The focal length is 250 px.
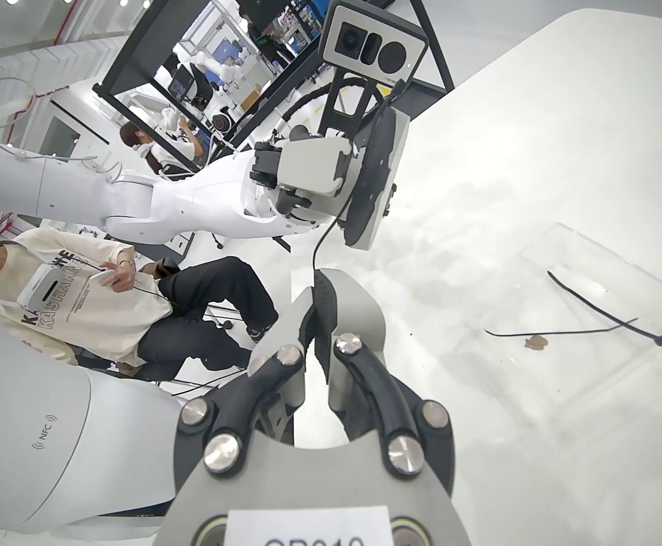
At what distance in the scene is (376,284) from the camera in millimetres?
298

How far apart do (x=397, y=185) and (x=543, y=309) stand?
0.808 ft

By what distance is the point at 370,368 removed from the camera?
0.07 metres

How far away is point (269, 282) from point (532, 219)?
4.647 feet

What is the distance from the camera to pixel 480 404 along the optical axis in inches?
7.01

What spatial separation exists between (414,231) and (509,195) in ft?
0.34

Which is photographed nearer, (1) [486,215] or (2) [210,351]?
(1) [486,215]

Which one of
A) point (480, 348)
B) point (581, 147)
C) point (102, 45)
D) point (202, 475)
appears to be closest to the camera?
point (202, 475)

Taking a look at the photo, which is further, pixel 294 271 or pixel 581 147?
pixel 294 271

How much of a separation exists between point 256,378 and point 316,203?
11.8cm

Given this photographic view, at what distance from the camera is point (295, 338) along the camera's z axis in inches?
3.55

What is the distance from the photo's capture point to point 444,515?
45 mm

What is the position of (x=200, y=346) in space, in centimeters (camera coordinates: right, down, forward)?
(-39.2, 25.0, 80.3)

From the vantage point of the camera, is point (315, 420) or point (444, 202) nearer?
point (315, 420)

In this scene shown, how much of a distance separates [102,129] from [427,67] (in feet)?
11.48

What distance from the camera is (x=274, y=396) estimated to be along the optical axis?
0.07 meters

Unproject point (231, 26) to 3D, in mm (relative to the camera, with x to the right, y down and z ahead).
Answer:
(-1114, -3043, 2879)

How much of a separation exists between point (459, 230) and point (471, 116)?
206 mm

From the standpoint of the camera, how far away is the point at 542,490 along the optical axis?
0.13 m

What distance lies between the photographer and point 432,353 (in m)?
0.22

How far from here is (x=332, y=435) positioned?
9.32 inches

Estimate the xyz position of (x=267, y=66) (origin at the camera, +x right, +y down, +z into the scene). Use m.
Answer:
(-0.701, -2.624, 3.071)

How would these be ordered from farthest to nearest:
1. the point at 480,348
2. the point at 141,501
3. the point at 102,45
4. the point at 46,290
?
the point at 102,45
the point at 46,290
the point at 141,501
the point at 480,348
